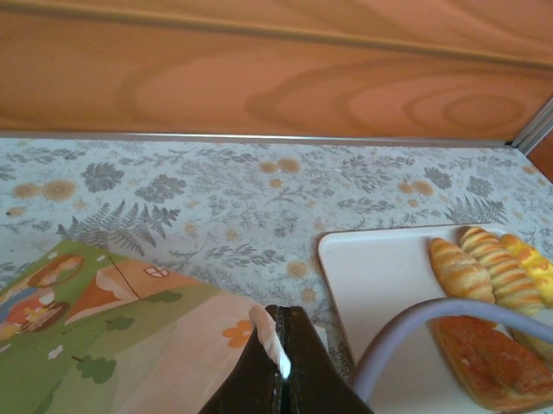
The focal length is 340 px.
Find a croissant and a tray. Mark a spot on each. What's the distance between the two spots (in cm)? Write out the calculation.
Croissant: at (463, 278), depth ≈ 45.8 cm
Tray: at (378, 273), depth ≈ 48.4 cm
Offset across the image ≈ 10.9 cm
Depth offset = 48.4 - 45.8 = 2.6 cm
Total distance = sqrt(offset across the image^2 + depth offset^2) = sqrt(10.9^2 + 2.6^2) = 11.2 cm
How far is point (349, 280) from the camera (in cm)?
46.6
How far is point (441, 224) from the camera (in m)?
0.580
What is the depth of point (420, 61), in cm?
63.0
